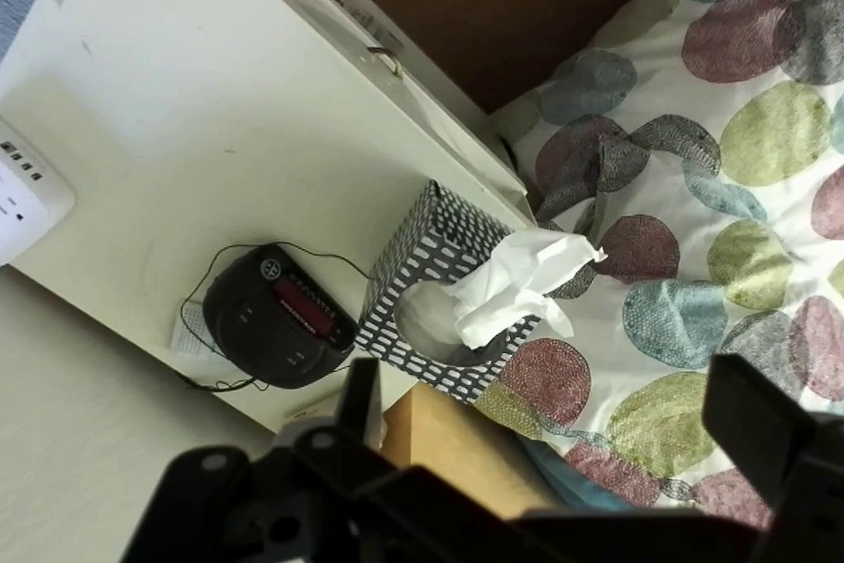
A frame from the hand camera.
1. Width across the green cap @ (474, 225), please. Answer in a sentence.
I don't see a green cap.
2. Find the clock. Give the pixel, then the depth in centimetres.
(272, 323), 55.4 centimeters
